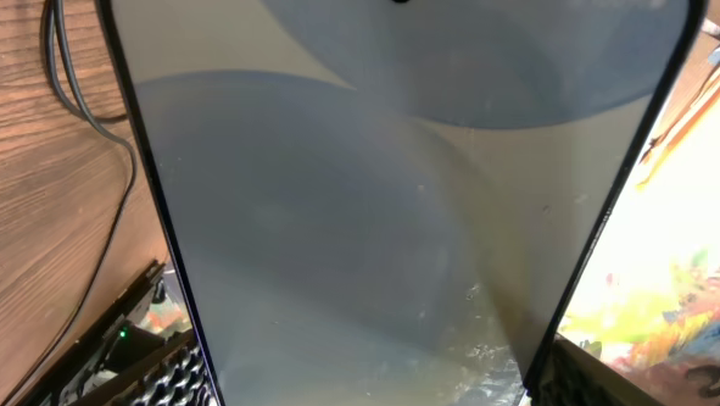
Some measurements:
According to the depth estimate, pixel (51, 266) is 35.7 cm from the camera.
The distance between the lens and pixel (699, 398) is 111.2 cm.
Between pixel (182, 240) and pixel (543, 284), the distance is 6.6 cm.
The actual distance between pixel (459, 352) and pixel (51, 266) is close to 41.0 cm.
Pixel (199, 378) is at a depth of 8.3 cm.
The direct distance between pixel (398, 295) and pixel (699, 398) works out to 151.3 cm.
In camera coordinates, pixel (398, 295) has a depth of 7.5 cm.
